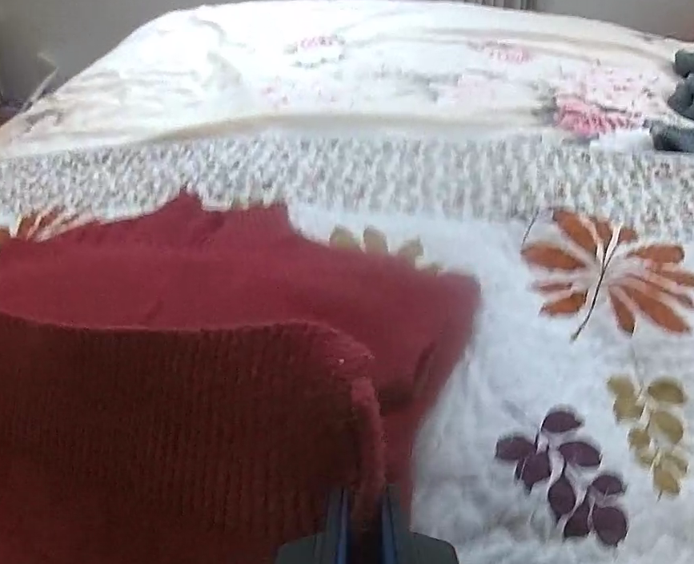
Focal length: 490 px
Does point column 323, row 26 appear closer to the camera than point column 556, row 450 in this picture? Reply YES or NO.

NO

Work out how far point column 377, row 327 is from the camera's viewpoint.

33.5cm

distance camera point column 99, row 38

189.0cm

